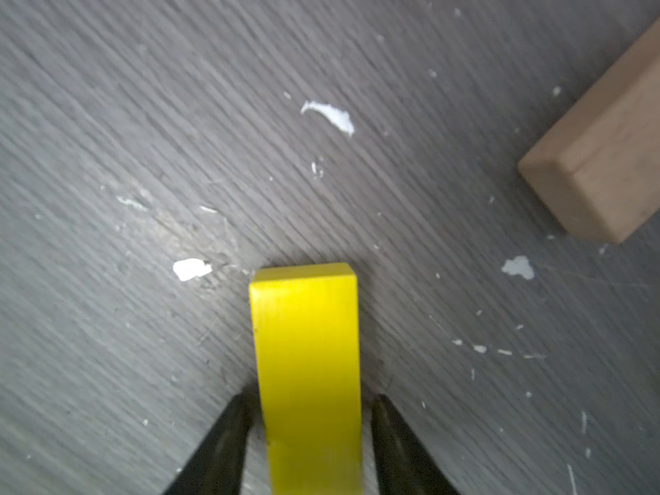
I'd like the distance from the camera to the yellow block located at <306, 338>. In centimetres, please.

It's about 7.5 centimetres away.

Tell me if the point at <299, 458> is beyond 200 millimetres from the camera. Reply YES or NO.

NO

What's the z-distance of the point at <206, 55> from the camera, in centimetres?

That's 7.3 centimetres.

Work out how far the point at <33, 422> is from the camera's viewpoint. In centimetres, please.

It's 8.9 centimetres away.

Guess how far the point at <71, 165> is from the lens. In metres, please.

The camera is 0.076 metres from the point at <71, 165>.

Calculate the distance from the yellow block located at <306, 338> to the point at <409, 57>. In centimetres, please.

Somewhere around 7.7 centimetres.

